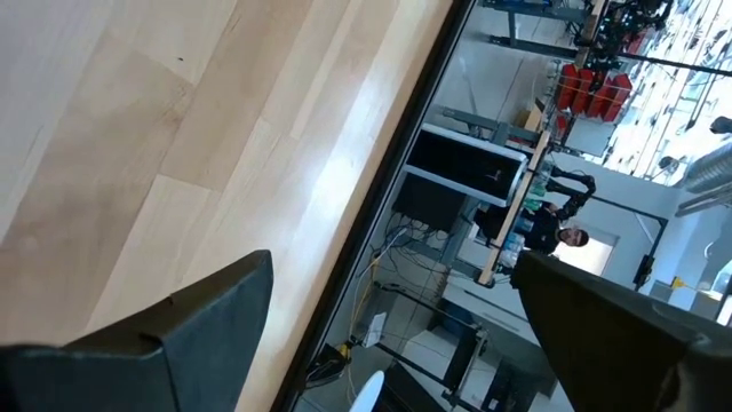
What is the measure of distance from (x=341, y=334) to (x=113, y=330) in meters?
3.19

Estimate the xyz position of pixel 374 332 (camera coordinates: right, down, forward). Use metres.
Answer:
(0.114, 1.138, 3.317)

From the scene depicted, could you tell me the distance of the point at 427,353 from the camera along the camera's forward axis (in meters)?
3.76

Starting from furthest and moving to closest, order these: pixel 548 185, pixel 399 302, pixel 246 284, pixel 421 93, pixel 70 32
pixel 399 302 → pixel 548 185 → pixel 421 93 → pixel 70 32 → pixel 246 284

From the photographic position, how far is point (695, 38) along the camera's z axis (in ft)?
10.75

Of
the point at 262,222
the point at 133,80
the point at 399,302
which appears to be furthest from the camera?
the point at 399,302

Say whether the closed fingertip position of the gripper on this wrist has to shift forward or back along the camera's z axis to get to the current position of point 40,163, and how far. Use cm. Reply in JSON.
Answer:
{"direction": "forward", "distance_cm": 3.3}

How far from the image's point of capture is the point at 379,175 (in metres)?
0.42

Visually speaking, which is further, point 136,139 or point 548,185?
point 548,185

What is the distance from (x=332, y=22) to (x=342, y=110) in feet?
0.24

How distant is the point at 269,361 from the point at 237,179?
21.4 cm

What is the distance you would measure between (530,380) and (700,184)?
2.54 metres

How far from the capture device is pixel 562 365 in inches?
3.65

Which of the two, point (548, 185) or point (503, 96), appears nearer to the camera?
point (548, 185)

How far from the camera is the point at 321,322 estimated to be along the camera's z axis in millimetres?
413

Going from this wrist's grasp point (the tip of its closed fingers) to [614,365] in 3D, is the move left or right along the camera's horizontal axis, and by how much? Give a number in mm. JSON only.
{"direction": "right", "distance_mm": 41}

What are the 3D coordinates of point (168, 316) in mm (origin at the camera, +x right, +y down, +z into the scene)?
(-35, 20, 67)

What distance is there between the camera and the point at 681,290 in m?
3.36

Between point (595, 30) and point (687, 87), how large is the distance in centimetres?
149.2

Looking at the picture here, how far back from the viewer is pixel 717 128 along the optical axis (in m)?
3.52

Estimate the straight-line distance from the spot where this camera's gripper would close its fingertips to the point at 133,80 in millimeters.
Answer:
141

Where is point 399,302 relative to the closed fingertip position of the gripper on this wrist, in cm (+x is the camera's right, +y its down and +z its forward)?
(35.1, 91.5, 344.5)

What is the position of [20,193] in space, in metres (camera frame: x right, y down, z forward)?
(-0.130, -0.004, 0.141)

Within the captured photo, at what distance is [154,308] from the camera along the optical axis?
7.1cm

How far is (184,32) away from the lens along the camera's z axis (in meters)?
0.17

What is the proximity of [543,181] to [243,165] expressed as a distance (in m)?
3.34

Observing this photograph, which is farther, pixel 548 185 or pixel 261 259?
pixel 548 185
